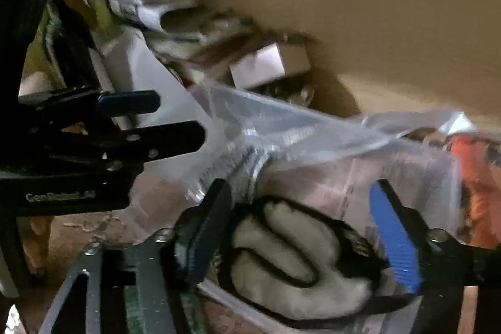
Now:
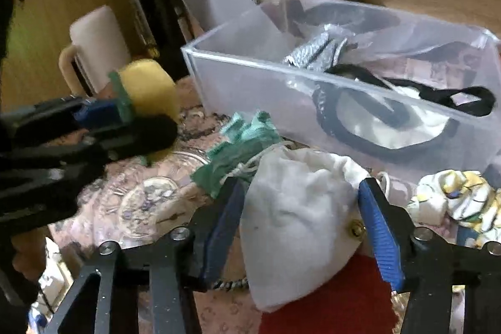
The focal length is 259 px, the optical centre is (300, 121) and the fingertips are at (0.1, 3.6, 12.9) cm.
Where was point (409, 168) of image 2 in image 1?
out of view
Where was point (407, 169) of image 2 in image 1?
out of view
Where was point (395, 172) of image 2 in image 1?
out of view
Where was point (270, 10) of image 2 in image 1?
[198, 92]
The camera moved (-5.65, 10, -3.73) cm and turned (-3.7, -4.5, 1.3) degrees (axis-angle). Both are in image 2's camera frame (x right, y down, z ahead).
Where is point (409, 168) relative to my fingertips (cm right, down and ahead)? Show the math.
Same point in image 1: out of view, so can't triangulate
Estimated depth ≈ 16.8 cm
Right of the camera ≈ 7.6 cm
Down from the camera ≈ 3.3 cm
From the fingertips = (right, down, depth) − fingertips = (7.6, 3.3, 16.8) − (0.1, 3.6, 12.9) = (7.5, -0.3, 3.9) cm
Between the fingers? no
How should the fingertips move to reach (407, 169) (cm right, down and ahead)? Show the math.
Same point in image 1: out of view, so can't triangulate
Estimated depth ≈ 16.9 cm
Right of the camera ≈ 7.5 cm
Down from the camera ≈ 3.4 cm
From the fingertips = (right, down, depth) − fingertips = (7.5, 3.4, 16.9) − (0.1, 3.6, 12.9) = (7.4, -0.2, 4.0) cm
Between the fingers? no
